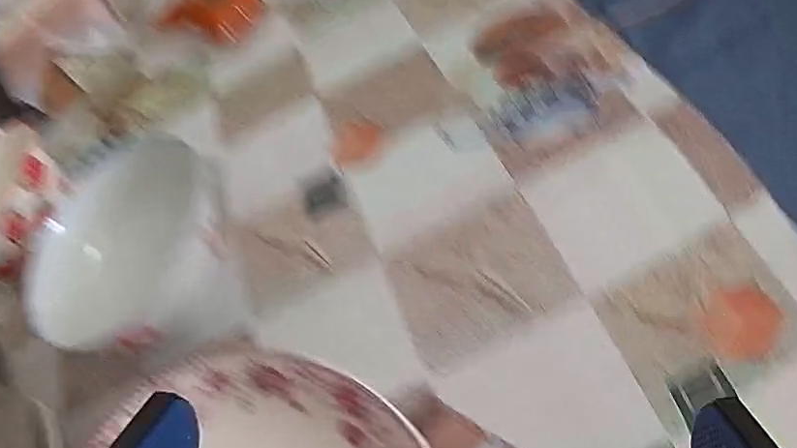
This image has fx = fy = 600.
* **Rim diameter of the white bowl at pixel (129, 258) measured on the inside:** 10.7 cm
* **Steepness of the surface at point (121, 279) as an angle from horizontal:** 20°
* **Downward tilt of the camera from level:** 51°
